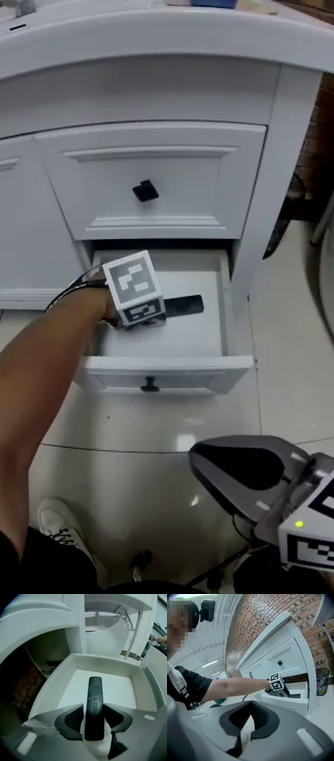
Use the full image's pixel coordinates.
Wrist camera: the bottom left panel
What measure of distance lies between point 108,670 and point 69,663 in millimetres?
124

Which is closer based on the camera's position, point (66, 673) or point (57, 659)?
point (66, 673)

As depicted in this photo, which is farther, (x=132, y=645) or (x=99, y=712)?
(x=132, y=645)

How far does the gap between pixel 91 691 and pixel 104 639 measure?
1.413ft

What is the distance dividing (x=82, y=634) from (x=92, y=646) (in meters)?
0.293

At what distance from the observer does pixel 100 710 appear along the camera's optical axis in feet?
0.321

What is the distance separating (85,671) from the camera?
0.175m

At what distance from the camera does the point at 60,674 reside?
0.405 feet

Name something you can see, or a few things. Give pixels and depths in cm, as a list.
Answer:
- slim black remote (94, 705): 10.7 cm
- drawer (104, 664): 13.2 cm

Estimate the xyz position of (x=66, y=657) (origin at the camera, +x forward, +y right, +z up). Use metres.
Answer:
(0.151, -0.054, 0.062)

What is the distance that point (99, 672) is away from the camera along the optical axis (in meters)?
0.160

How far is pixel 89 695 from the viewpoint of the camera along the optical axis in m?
0.121

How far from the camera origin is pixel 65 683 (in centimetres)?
14.2

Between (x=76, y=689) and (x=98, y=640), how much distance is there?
0.414 meters

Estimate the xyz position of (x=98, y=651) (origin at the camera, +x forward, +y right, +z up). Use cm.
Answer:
(40.7, 13.3, 24.4)

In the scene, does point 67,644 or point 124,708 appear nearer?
point 124,708

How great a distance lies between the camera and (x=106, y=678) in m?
0.140

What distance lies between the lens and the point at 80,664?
167 mm
